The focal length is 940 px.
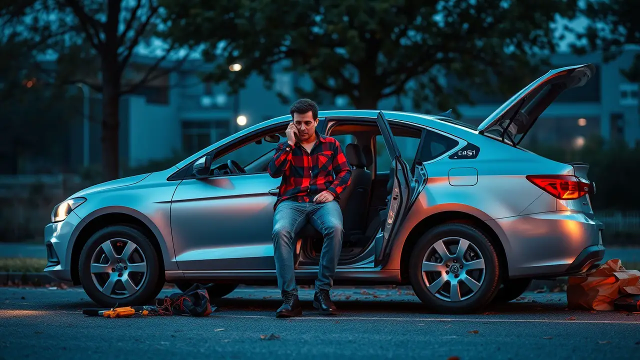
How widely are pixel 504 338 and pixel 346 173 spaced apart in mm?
2169

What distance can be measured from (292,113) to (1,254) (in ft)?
39.8

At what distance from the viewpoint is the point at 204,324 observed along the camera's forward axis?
704 cm

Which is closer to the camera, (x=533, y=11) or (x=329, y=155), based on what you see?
(x=329, y=155)

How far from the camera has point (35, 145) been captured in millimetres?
60469

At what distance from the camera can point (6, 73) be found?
905 inches

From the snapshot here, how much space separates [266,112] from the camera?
4675 centimetres

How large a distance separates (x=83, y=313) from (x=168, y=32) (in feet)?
38.5

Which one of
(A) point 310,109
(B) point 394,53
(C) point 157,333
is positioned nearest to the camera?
(C) point 157,333

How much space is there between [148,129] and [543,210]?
1852 inches

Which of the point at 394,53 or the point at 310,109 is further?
the point at 394,53

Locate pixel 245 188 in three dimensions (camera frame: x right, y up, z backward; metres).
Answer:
(-0.63, -0.07, -7.88)

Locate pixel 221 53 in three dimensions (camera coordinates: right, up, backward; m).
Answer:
(-2.03, 2.61, -19.38)

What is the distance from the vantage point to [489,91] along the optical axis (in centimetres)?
2095

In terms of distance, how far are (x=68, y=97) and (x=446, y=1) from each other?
12286 millimetres

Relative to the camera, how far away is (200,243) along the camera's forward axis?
313 inches

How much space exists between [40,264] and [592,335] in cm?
878

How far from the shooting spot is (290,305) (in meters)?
7.41

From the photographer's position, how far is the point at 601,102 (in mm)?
44438

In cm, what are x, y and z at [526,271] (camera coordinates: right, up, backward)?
(160, -71, -725)

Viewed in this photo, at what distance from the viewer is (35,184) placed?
28016mm

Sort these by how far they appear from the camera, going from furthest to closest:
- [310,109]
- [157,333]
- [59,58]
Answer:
[59,58] > [310,109] > [157,333]

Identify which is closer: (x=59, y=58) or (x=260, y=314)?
(x=260, y=314)
